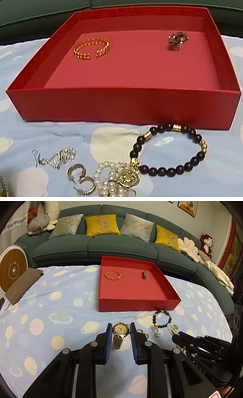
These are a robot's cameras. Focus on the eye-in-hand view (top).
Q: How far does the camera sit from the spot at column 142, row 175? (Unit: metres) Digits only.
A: 0.185
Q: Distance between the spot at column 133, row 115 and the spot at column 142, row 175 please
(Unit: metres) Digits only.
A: 0.060
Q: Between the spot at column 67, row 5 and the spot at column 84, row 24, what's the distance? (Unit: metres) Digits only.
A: 0.585
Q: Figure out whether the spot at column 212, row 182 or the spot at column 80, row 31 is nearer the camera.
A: spot at column 212, row 182
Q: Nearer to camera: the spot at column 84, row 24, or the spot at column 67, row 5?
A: spot at column 84, row 24
